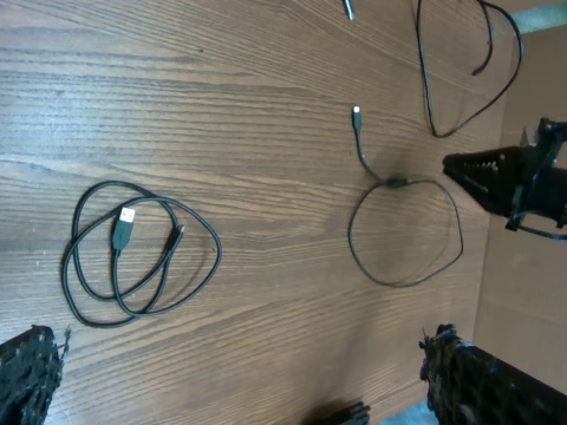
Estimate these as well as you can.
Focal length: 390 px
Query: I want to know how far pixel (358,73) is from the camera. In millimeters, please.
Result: It's about 568 mm away.
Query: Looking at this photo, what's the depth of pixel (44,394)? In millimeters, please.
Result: Roughly 85 mm.
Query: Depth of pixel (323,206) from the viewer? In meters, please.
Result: Depth: 0.553 m.
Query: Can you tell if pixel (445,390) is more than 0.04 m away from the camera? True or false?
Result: true
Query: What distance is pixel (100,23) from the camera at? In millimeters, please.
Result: 335 mm or so.
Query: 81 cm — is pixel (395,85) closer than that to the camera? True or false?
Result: true
